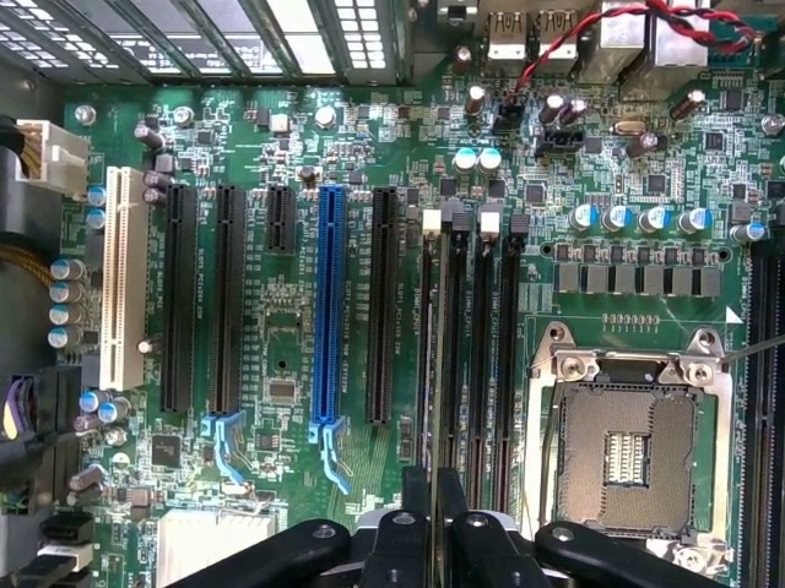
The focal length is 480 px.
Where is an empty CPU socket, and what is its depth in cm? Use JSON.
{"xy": [627, 453], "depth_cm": 18.4}
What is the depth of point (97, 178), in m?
0.198
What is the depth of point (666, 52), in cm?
15.5
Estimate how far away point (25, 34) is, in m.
0.162
